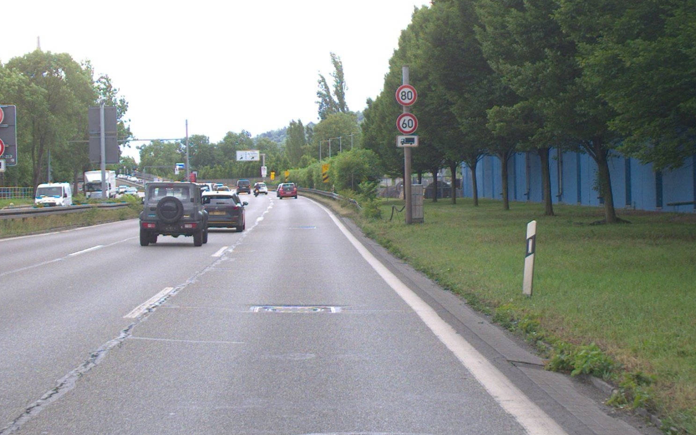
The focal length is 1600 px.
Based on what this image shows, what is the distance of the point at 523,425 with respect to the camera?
412 inches

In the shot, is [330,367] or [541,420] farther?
[330,367]

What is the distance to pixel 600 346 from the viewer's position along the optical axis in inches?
593

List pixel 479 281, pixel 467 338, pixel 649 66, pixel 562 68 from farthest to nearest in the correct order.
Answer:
pixel 562 68
pixel 479 281
pixel 649 66
pixel 467 338

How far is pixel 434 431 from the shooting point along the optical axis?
33.4ft

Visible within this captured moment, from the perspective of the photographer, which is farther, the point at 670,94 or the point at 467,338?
the point at 670,94

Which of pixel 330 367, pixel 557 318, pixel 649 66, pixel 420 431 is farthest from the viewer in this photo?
pixel 649 66

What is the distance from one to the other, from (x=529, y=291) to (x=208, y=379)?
10244 millimetres

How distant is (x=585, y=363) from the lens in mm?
13530

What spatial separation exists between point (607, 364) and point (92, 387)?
4.11 meters

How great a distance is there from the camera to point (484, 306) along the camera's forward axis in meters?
21.3

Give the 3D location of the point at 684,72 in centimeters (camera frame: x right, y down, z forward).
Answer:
(518, -221, 2468)

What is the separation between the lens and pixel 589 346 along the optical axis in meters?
15.2

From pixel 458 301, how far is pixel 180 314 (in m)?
4.62

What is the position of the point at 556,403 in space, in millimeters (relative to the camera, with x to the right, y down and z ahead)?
(1515, 1340, 11679)

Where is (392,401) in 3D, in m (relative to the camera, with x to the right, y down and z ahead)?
(0.32, 1.32, 11.57)

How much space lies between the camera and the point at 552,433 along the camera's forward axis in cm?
1018

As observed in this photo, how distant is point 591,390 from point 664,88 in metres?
11.7

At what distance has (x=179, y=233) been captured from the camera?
135ft

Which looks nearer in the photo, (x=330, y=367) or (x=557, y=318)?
(x=330, y=367)

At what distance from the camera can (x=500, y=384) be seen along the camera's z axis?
503 inches

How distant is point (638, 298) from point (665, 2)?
6.28 meters

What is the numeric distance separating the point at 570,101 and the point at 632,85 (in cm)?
1149
